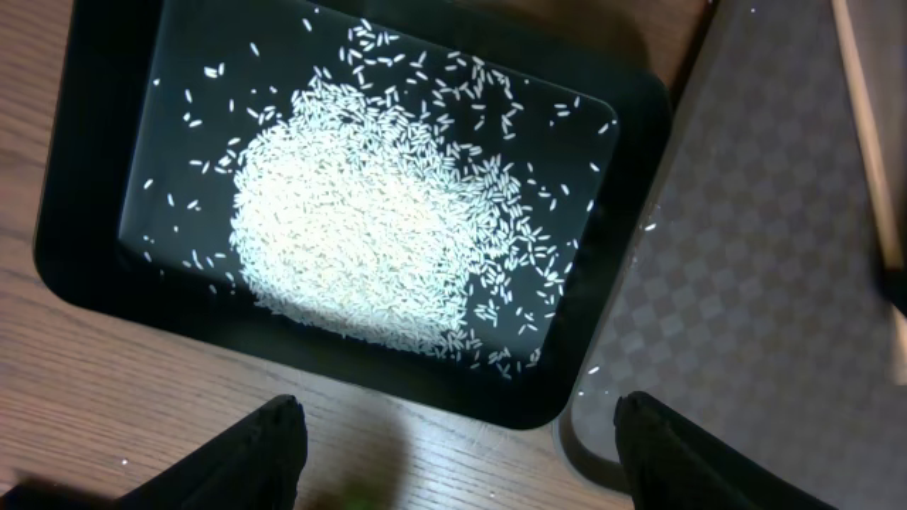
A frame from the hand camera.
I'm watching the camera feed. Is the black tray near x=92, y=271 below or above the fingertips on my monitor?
In the photo, the black tray near x=92, y=271 is above the fingertips.
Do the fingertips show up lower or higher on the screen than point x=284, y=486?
In the 2D image, the fingertips appear higher than point x=284, y=486.
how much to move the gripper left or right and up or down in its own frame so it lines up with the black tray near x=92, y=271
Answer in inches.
It's 7.5 inches left and 1.6 inches down in the gripper's frame.
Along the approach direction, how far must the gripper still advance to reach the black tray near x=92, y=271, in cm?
14.1 centimeters along the approach axis.
